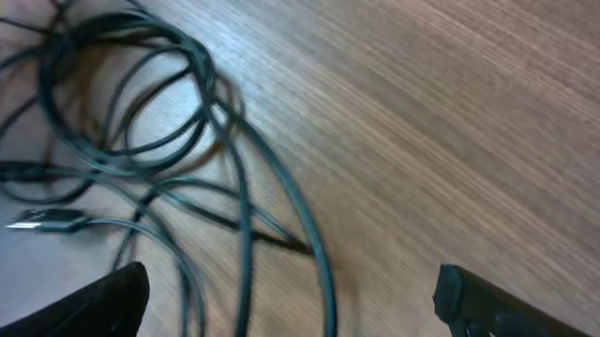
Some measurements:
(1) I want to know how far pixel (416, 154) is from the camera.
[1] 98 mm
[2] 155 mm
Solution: [2]
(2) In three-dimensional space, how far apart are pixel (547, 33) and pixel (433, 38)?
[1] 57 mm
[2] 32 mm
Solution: [1]
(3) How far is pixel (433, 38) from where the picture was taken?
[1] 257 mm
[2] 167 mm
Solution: [2]
